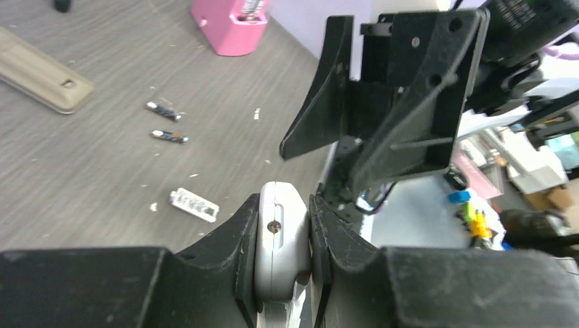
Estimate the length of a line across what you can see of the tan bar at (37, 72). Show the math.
Physical span ~ 4.9 cm
Endpoints: (24, 94), (48, 55)
Span in pixels = sqrt((48 - 24)**2 + (94 - 55)**2) = 46 px
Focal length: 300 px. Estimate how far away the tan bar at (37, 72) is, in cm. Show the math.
Distance from the camera = focal length * physical span / span in pixels = 300 * 4.9 / 46 = 32.0 cm
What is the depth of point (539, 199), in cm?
334.2
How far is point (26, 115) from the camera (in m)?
0.302
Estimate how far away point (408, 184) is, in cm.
67.6
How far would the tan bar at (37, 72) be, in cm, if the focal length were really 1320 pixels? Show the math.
Distance from the camera = focal length * physical span / span in pixels = 1320 * 4.9 / 46 = 140.6 cm
